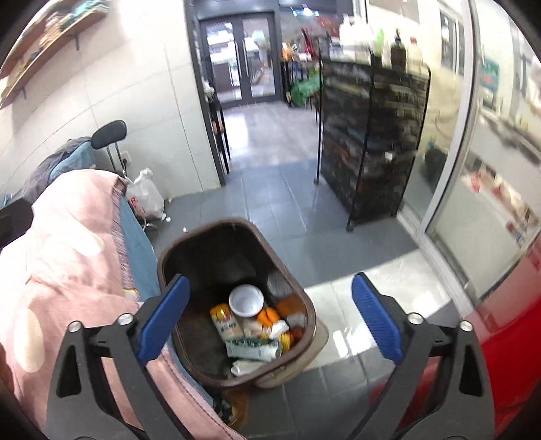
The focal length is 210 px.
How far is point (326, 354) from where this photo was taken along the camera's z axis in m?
0.620

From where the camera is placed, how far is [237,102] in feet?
12.312

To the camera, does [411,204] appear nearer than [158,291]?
No

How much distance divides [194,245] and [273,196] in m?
0.932

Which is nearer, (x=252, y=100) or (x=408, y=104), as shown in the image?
(x=408, y=104)

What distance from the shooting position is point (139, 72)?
77.6cm

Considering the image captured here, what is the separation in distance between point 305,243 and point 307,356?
0.589 metres

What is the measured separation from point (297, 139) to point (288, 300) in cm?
220.9

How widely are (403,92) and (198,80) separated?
1.026 meters

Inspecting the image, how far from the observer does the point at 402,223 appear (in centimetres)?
102.5

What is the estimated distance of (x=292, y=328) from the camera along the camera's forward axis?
1.450 ft

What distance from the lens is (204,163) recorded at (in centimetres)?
129.1

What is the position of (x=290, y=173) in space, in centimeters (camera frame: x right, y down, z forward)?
(13.5, -33.1, 148.9)

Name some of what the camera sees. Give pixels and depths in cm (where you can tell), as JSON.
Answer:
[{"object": "pink blanket", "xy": [64, 257]}, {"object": "green-and-white pouch", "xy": [252, 349], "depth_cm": 38.9}, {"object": "yellow packet", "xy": [225, 321], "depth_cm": 47.8}, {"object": "grey tile floor", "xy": [280, 203], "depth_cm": 125.2}, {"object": "brown trash bin", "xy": [203, 233], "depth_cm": 40.6}, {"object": "white cup", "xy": [246, 301], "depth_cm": 53.0}]

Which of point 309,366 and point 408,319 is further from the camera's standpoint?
point 309,366

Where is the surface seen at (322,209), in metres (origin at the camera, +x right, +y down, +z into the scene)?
(0.291, -0.055, 1.174)

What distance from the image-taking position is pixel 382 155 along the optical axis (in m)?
0.772

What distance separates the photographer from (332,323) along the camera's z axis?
27.87 inches
